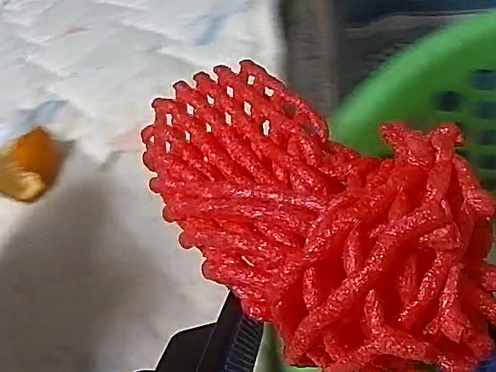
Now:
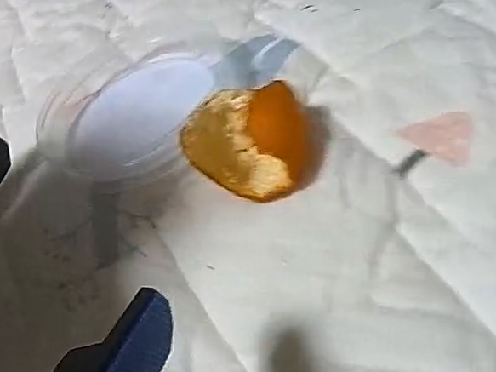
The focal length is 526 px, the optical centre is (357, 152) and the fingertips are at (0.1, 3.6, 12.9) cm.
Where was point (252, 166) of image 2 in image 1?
[22, 182]
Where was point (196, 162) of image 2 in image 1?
out of view
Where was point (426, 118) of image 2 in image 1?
[126, 130]
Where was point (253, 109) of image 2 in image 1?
[20, 147]
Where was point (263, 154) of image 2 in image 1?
[27, 173]
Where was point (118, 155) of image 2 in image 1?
out of view
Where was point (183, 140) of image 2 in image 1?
out of view
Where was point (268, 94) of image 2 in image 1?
[29, 136]
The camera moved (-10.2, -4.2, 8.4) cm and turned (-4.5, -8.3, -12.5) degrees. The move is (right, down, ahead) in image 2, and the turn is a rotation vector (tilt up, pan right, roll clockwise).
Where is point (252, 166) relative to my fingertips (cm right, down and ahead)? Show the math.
Same point in image 1: (22, 182)
Lens distortion: too large to triangulate
Depth by eye ≈ 17.0 cm
Right of the camera = (x - centre x) × depth / focal length = (252 - 357) × 17.0 / 526 = -3.4 cm
Down from the camera = (y - centre y) × depth / focal length = (166 - 152) × 17.0 / 526 = 0.5 cm
Offset = (right, down, depth) - fingertips = (-3.4, 0.5, 17.0) - (0.1, 3.6, 12.9) = (-3.5, -3.1, 4.1) cm
Between the fingers? no
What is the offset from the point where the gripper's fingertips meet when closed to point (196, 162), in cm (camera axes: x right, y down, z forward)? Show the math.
Same point in image 1: out of view, so can't triangulate
Depth by eye ≈ 17.3 cm
Right of the camera ≈ -5.5 cm
Down from the camera ≈ 0.3 cm
Offset = (right, down, depth) - fingertips = (-5.5, 0.3, 17.3) - (0.1, 3.6, 12.9) = (-5.6, -3.3, 4.4) cm
Between the fingers? no
